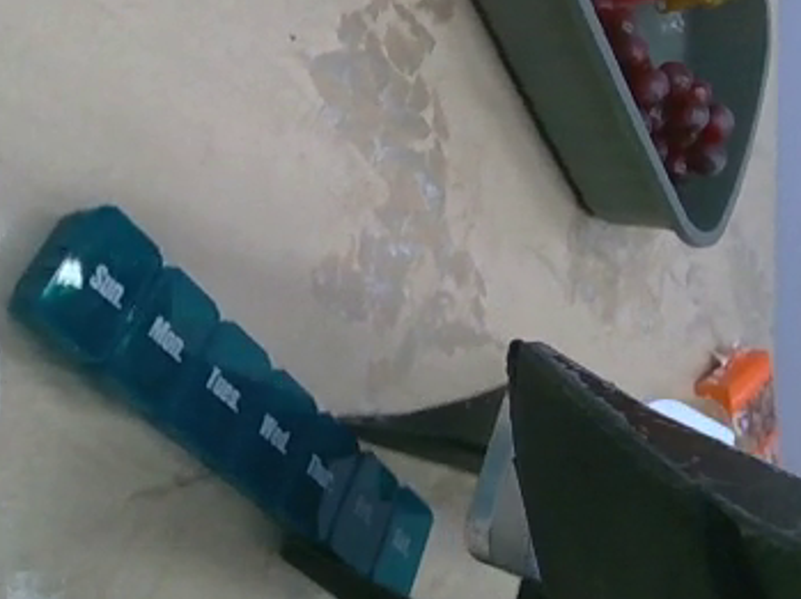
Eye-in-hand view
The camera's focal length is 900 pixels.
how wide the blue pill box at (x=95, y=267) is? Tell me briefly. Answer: 3 cm, roughly.
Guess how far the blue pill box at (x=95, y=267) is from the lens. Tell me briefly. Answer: Close to 25 cm.
